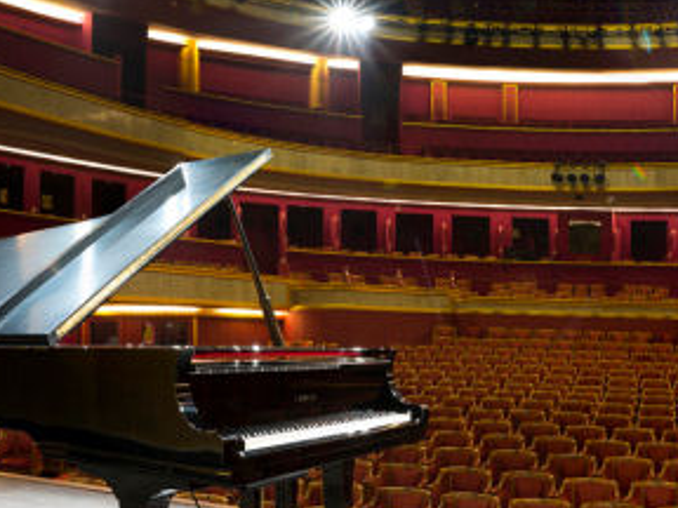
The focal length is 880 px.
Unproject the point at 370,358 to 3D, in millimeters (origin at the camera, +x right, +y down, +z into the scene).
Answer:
(123, 368, 3132)

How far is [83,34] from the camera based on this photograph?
1616 cm

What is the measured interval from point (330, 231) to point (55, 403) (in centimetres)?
1409

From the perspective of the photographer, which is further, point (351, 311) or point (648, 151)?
point (648, 151)

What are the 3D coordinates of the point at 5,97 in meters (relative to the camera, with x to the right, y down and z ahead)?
(-3.70, -1.79, 11.60)

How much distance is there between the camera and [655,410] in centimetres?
748

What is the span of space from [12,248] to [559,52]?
13879mm

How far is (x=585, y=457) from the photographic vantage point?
5717mm

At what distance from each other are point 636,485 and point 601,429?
191cm

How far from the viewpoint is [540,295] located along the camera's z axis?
543 inches

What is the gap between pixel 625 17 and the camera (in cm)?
1638

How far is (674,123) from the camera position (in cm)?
1625

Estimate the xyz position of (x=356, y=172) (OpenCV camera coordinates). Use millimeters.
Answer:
(375, -1348, 15145)

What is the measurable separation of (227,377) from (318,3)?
1481 centimetres

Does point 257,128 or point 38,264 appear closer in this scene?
point 38,264

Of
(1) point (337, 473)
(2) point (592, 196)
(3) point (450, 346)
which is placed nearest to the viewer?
(1) point (337, 473)

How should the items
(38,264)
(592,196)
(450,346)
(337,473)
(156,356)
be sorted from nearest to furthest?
(156,356), (337,473), (38,264), (450,346), (592,196)

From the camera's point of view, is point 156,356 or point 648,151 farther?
point 648,151

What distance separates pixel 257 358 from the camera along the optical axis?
315cm

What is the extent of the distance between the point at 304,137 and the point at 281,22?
210 cm

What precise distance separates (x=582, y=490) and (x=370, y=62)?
1302 centimetres

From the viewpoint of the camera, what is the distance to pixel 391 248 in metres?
16.6

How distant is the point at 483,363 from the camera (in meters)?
10.7
